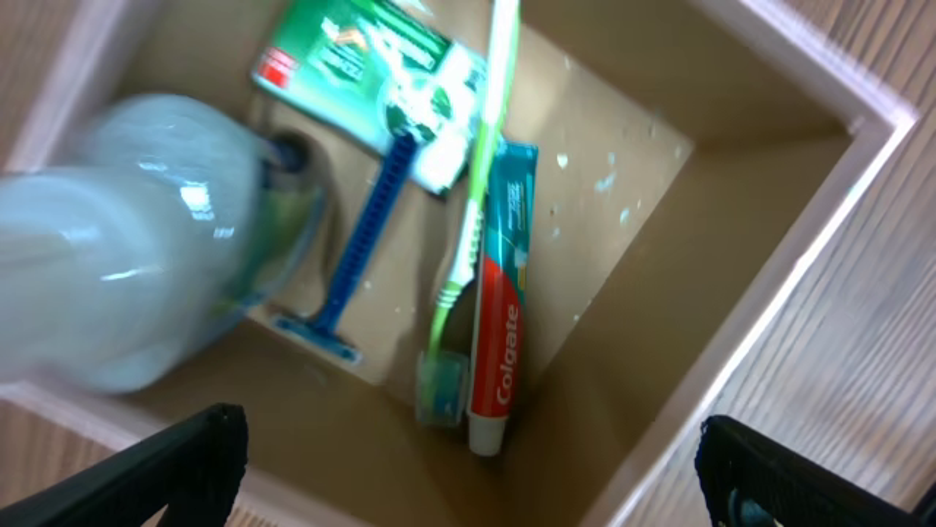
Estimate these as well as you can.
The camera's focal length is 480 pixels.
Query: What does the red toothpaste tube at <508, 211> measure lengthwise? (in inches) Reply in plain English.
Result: End to end, the red toothpaste tube at <508, 211> spans about 5.7 in.
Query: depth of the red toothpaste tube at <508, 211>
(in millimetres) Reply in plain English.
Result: Along the camera's viewing axis, the red toothpaste tube at <508, 211> is 205 mm out.
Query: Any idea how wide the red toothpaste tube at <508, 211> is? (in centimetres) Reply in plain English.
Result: From the image, the width of the red toothpaste tube at <508, 211> is estimated at 2.0 cm.
